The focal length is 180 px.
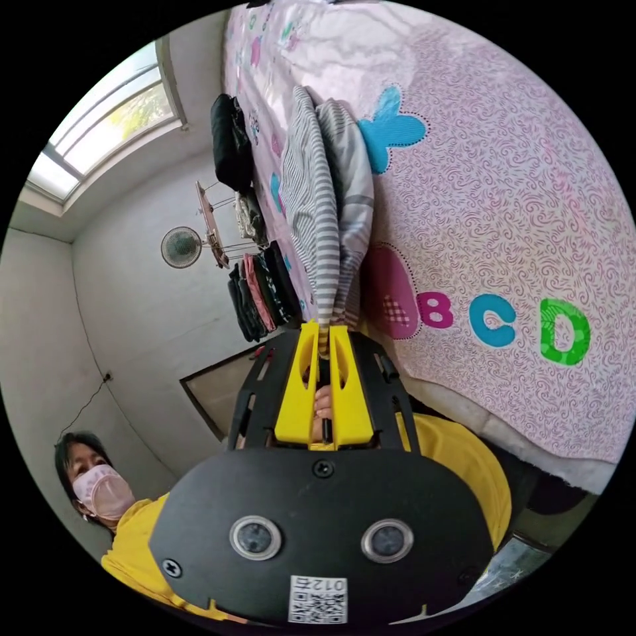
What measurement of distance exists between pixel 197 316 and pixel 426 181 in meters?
2.393

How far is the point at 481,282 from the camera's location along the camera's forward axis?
0.120 meters

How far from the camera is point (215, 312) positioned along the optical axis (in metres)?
2.035

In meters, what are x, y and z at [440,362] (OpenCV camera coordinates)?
(0.152, 0.048, 0.196)

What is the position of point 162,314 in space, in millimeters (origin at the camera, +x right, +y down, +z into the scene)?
(-1868, -103, 1778)

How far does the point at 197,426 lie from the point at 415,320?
2985 millimetres

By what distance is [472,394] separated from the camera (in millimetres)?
159

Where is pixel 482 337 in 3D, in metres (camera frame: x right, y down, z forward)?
(0.157, 0.014, 0.134)

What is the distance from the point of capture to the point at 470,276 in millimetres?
129

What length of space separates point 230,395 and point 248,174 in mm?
2431

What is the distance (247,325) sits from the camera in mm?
930

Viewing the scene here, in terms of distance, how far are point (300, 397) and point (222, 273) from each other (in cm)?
233.7

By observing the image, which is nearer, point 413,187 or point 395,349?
point 413,187

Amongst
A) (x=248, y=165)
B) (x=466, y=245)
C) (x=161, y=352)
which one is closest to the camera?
(x=466, y=245)

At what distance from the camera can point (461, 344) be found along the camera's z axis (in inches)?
6.34

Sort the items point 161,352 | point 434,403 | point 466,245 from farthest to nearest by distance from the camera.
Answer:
point 161,352 → point 434,403 → point 466,245

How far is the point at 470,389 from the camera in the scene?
0.527 feet

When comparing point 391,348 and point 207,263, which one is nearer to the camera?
point 391,348

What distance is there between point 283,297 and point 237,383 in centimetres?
181.1

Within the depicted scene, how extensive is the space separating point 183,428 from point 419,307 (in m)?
3.093

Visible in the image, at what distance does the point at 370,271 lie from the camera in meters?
0.263

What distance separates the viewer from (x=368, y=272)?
269mm

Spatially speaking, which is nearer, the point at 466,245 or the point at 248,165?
the point at 466,245
